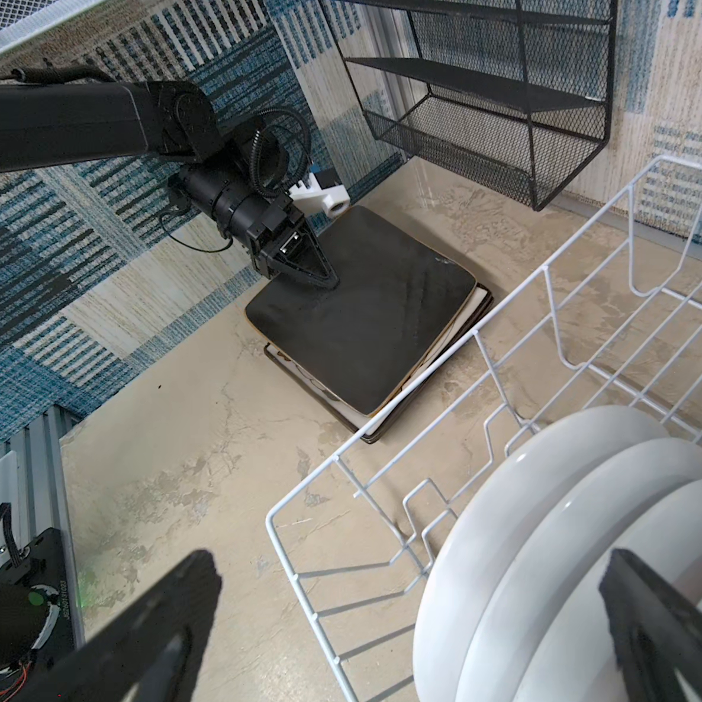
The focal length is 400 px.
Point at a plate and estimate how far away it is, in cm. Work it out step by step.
Location: (549, 464)
Endpoints: (413, 665), (617, 406)
Apparent size = √((617 − 413)² + (665 − 406)²) = 330 px
Actual size ≈ 14.7 cm
Distance = focal length × actual size ÷ apparent size = 400 × 14.7 ÷ 330 = 17.8 cm
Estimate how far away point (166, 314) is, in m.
0.655
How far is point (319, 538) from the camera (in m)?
0.381
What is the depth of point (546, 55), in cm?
44.7
